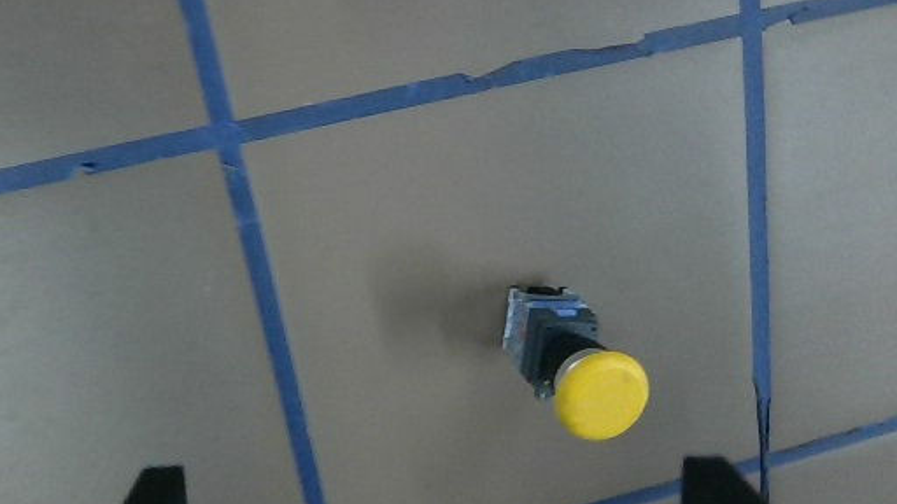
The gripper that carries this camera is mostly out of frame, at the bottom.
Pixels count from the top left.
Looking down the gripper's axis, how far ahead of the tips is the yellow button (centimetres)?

15.4

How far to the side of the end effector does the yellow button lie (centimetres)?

right: 7.9

